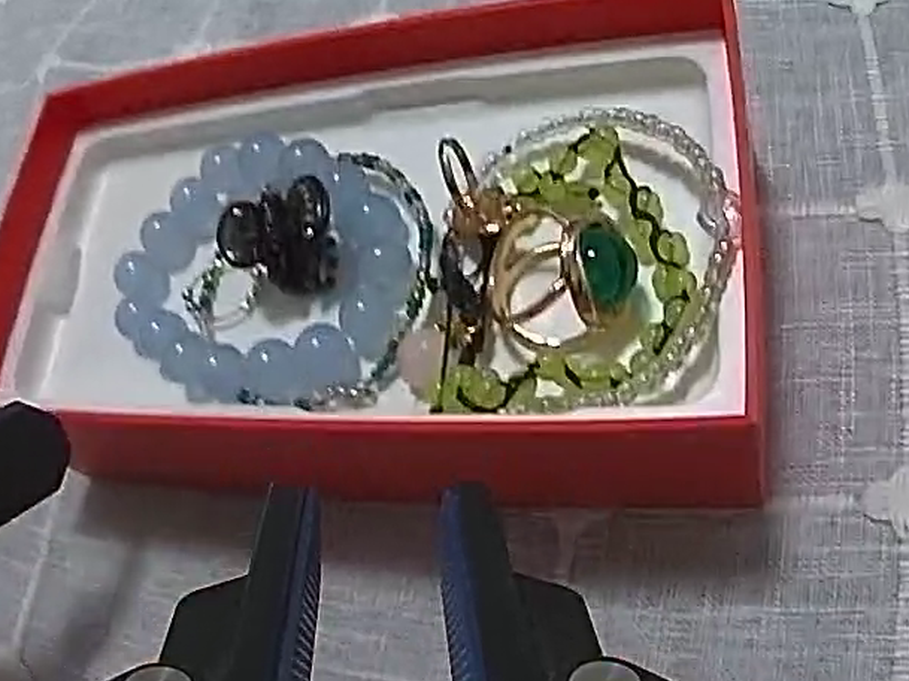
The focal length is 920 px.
> To get the green stone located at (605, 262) sliding away from the dark charm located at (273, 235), which side of it do I hit, right or left, camera view?
left
> The dark charm would linger in the frame longest under a pan in which direction, right or left?
left
